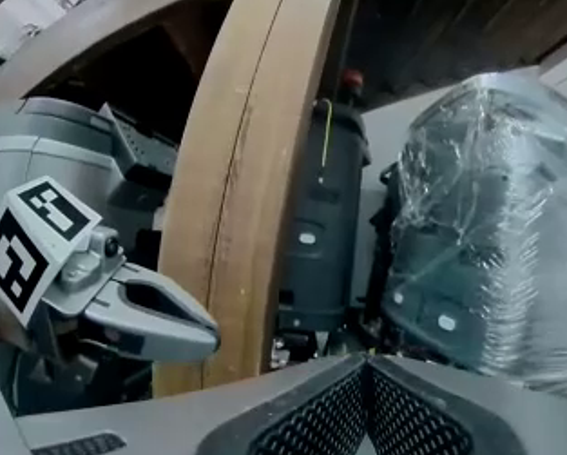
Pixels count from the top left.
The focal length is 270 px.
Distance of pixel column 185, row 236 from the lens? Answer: Pixel column 185, row 236 sits about 35.1 centimetres away.
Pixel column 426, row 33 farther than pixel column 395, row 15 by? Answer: Around 14.2 centimetres deeper.
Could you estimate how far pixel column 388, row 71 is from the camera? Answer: Its depth is about 136.0 centimetres.
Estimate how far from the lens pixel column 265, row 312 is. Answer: 34.9 centimetres, roughly.
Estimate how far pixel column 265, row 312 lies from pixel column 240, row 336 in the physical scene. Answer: Roughly 4.5 centimetres in a straight line.
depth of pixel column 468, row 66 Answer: Estimated at 147.8 centimetres.
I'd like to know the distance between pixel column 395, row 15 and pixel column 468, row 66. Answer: It comes to 107.1 centimetres.
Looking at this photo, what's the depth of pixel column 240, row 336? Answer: Estimated at 34.7 centimetres.
